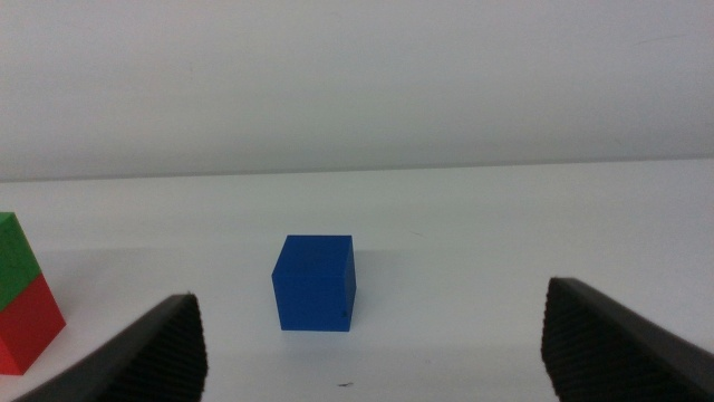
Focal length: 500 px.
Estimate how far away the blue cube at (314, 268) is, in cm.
36.6
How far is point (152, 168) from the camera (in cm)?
67.6
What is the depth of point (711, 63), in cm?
58.3
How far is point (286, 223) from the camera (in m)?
0.498
